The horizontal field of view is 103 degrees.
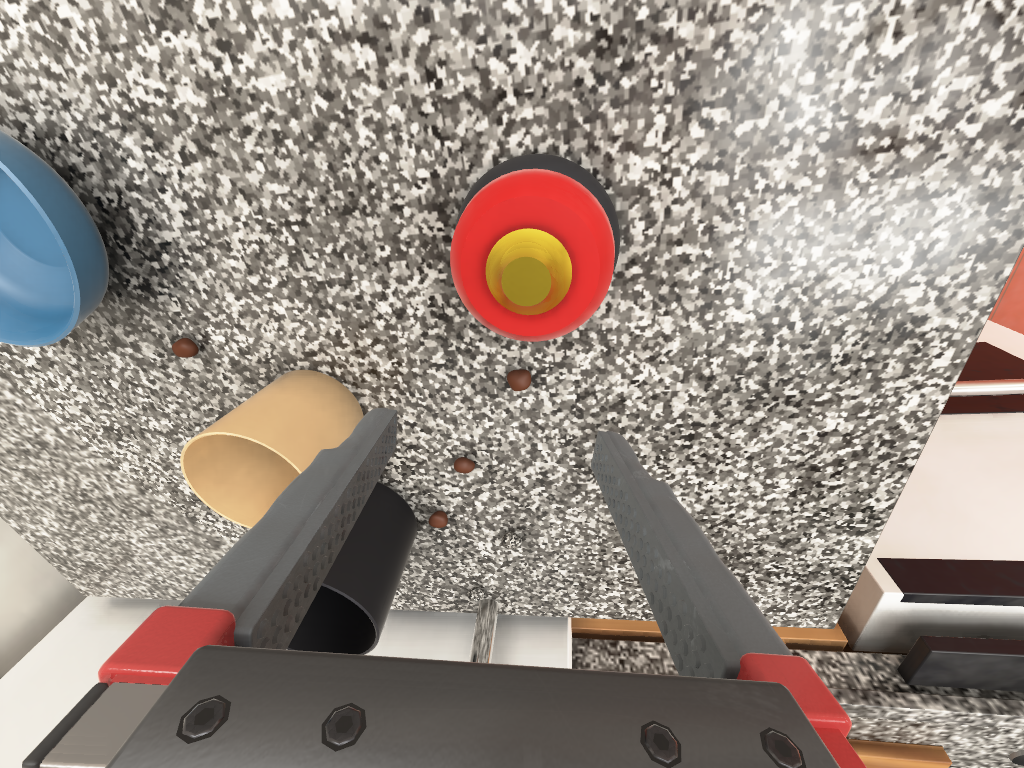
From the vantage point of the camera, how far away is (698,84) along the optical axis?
212 mm

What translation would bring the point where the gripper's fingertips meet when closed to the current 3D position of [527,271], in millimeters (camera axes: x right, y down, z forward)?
(13, -76, 26)

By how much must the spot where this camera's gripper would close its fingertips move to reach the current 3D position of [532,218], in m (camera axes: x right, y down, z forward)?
(0.016, -0.103, 0.030)

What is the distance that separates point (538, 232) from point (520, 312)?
4.2cm

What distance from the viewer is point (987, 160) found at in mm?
215

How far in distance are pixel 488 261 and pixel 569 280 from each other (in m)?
0.042

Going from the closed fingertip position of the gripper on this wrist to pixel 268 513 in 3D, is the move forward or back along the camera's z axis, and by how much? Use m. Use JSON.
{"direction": "back", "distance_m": 0.073}

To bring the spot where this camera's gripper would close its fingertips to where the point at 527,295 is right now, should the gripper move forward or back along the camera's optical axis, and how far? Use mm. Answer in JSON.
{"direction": "forward", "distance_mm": 32}

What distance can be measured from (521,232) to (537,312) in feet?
0.135

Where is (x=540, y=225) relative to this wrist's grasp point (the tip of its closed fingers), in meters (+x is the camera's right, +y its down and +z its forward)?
(0.020, -0.100, 0.032)

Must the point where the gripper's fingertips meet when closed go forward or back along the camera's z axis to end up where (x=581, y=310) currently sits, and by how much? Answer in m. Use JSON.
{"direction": "forward", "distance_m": 0.051}

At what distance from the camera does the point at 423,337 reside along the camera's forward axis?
30.6 centimetres

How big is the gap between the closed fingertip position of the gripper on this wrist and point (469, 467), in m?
0.198

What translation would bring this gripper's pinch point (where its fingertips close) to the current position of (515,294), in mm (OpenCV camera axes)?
(8, -66, 32)

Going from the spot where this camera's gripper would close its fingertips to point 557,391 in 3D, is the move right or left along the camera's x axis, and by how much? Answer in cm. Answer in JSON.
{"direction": "right", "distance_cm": 4.2}

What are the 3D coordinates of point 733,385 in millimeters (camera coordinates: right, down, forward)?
(162, 1, 298)

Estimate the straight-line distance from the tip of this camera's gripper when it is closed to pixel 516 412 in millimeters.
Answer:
165

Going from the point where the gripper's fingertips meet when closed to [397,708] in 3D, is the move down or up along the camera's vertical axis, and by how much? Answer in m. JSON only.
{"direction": "down", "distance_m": 0.016}

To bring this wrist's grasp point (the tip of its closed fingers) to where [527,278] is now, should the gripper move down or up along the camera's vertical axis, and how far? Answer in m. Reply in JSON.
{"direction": "up", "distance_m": 0.073}

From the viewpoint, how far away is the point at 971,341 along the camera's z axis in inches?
10.37
